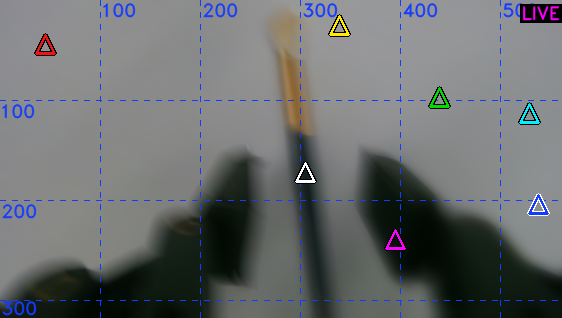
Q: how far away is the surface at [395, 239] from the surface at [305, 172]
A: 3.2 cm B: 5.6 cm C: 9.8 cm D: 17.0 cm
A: B
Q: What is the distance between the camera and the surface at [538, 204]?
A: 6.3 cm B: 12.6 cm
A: B
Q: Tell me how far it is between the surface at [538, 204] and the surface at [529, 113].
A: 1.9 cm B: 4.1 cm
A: B
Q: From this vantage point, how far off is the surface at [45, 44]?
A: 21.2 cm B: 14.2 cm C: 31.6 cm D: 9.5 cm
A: B
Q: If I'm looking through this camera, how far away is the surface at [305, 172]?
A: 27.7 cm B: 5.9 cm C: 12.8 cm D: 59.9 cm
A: C
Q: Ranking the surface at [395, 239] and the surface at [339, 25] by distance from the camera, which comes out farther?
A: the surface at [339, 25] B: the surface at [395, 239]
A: A
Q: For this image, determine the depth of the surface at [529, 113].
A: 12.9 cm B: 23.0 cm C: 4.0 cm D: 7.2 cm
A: A
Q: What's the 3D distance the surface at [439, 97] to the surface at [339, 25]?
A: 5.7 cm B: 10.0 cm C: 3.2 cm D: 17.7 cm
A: A
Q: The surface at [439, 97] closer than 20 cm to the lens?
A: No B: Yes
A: B
